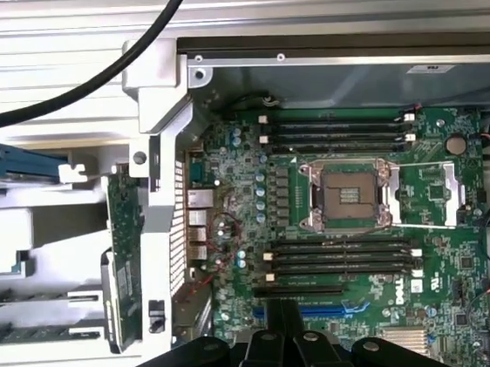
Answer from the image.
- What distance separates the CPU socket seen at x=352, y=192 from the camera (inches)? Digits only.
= 14.0
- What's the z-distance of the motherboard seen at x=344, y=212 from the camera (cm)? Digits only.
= 35.2
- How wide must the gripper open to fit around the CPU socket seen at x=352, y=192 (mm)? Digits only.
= 87
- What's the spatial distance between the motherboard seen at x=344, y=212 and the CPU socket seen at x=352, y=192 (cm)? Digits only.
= 2.2
